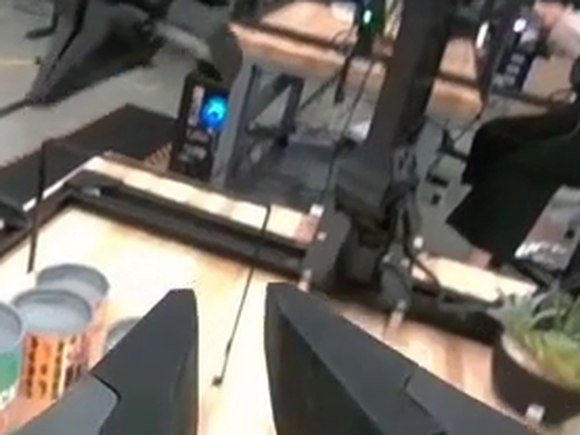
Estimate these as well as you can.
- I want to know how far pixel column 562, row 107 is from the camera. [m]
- 2.31 m
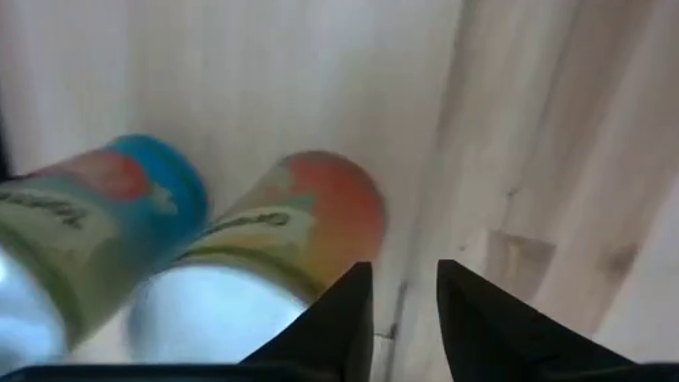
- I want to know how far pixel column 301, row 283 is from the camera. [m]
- 0.12 m
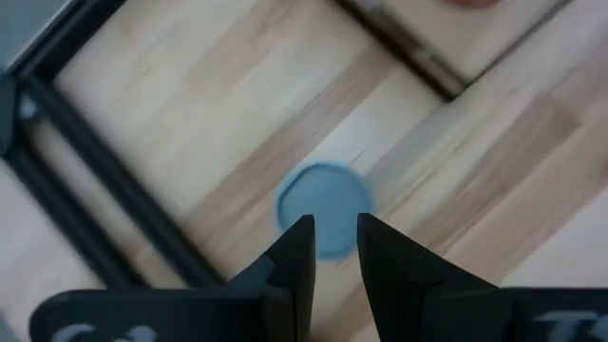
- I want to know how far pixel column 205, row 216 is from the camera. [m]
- 0.26 m
